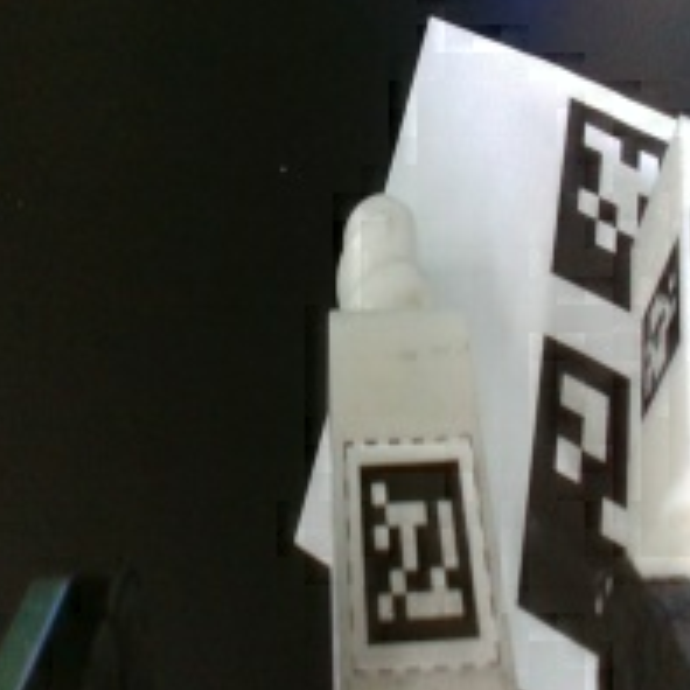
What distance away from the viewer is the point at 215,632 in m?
0.125

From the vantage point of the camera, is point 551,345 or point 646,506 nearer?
point 646,506

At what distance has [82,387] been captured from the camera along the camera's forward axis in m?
0.146

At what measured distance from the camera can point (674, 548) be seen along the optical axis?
11.8 centimetres

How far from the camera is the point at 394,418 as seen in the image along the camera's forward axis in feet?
0.361

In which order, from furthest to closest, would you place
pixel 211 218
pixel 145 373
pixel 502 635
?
pixel 211 218
pixel 145 373
pixel 502 635

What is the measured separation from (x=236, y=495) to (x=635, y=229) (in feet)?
0.421

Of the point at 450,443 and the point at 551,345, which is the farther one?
the point at 551,345

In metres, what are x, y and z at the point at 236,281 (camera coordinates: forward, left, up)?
(0.160, 0.032, 0.010)

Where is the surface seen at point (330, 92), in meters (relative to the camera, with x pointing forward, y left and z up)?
(0.191, 0.005, 0.049)

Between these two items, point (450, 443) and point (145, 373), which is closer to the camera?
point (450, 443)

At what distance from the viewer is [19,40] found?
195 mm

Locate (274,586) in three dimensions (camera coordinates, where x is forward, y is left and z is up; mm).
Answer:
(129, 16, -32)

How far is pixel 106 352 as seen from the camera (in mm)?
150

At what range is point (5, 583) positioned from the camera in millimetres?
127

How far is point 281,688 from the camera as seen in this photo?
0.121 metres

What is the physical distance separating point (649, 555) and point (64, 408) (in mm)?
144

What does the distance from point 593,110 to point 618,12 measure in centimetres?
3.9

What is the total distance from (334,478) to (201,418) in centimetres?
5.2

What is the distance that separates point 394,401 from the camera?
111 mm

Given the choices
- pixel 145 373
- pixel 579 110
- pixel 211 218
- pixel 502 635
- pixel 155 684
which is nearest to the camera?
pixel 502 635

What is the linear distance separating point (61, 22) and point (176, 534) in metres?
0.129
